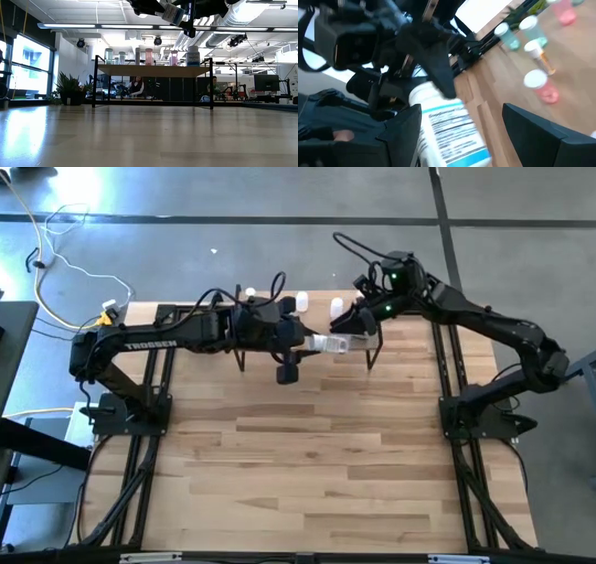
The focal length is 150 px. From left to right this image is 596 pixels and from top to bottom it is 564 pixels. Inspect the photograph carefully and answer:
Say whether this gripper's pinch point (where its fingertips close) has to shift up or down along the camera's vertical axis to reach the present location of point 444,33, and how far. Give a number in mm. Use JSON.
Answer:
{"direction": "up", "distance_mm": 78}

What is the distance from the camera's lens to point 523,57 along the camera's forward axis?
29.9cm

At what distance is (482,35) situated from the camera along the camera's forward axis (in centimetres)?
70.3

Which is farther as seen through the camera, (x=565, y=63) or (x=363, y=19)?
(x=565, y=63)

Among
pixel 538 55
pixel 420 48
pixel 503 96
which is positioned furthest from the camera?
pixel 503 96

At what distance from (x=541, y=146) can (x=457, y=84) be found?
23.94 inches

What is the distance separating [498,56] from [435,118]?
1.650 ft

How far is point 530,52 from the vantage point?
0.690 feet

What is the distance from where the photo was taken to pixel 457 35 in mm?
625

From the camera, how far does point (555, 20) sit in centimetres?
28.4

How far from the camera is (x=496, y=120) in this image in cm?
44.6

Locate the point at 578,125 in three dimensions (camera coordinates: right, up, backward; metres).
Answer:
(0.161, -0.052, -0.187)

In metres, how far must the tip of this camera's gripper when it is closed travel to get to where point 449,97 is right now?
0.034

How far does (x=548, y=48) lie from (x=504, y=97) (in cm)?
22.1

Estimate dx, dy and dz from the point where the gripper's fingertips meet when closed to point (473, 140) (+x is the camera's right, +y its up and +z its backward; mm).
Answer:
(8, -26, -9)

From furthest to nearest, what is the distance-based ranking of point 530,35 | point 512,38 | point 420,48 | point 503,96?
point 503,96 > point 512,38 > point 530,35 > point 420,48

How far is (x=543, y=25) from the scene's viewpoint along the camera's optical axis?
0.980ft

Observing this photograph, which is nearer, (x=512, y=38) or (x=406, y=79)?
(x=406, y=79)

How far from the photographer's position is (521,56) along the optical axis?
0.302 meters

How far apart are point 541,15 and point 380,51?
324 millimetres

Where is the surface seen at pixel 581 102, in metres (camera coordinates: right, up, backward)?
(0.173, -0.023, -0.196)

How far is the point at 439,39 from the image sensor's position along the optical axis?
17.6 cm

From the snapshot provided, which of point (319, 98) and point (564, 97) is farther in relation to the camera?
point (319, 98)

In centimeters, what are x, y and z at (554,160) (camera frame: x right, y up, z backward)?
(4.3, -3.1, -6.1)

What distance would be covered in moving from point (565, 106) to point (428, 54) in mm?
198

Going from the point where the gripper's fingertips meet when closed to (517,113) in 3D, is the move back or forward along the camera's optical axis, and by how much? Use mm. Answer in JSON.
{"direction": "back", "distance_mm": 22}

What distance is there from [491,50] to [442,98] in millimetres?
529
